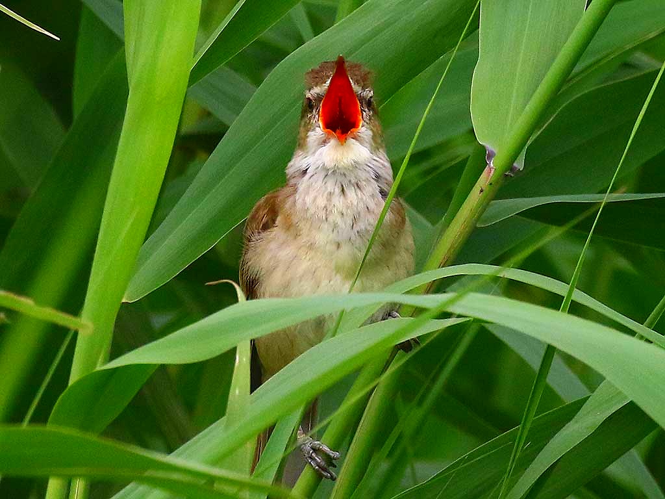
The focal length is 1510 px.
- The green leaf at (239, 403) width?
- 0.7 centimeters
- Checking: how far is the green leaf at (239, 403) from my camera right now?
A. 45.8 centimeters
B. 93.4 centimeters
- A.
